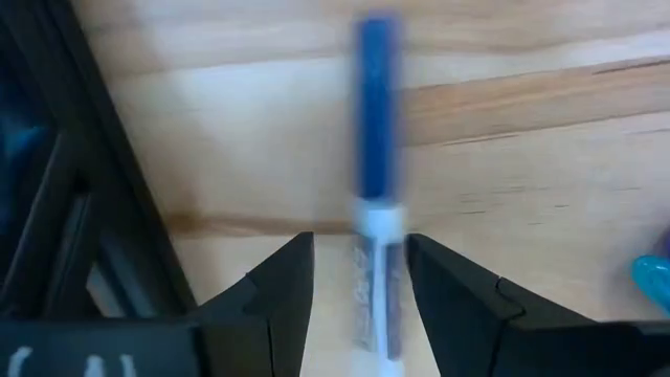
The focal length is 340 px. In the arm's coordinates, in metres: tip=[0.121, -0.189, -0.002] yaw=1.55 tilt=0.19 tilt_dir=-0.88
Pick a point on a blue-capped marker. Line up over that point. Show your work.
Blue-capped marker: at (373, 209)
Spot straight below the gripper: (369, 241)
Gap right in the image ≈ 0.001 m
Gap up in the image ≈ 0.013 m
Image right, in the arm's axes = (cos(yaw), sin(yaw)) = (cos(1.55), sin(1.55)) = (0.021, 1.000)
Image up, in the arm's axes = (-sin(yaw), cos(yaw)) = (-1.000, 0.021)
Move = gap right * image right + gap up * image up = 0.001 * (0.021, 1.000) + 0.013 * (-1.000, 0.021) = (-0.013, 0.001) m
New position = tip + move = (0.121, -0.189) + (-0.013, 0.001) = (0.108, -0.188) m
Length of the move = sqrt((-0.013)^2 + 0.001^2) = 0.013 m
Lined up to begin with (within 0.02 m)? 0.013 < 0.02, so yes
